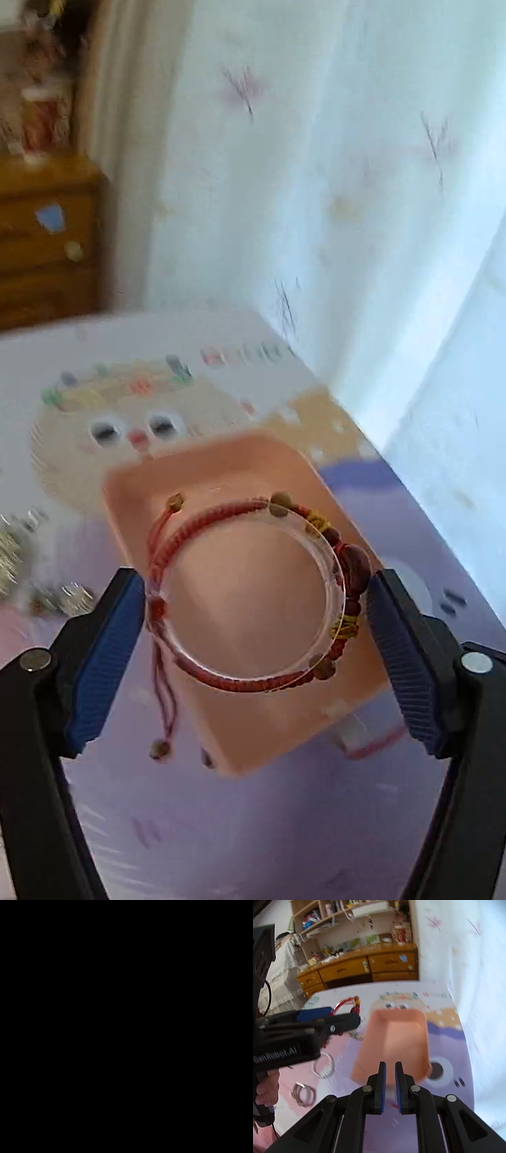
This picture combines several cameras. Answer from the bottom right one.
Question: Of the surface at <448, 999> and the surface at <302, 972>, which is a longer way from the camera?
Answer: the surface at <302, 972>

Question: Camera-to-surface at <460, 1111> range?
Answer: 4.2 cm

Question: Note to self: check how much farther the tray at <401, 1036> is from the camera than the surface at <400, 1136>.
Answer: 14.0 cm

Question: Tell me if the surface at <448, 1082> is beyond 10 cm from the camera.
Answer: yes

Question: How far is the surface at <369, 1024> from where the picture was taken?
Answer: 26.9 cm

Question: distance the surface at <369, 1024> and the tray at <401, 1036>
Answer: 7.8 cm

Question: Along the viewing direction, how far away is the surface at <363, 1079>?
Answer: 20.6 cm

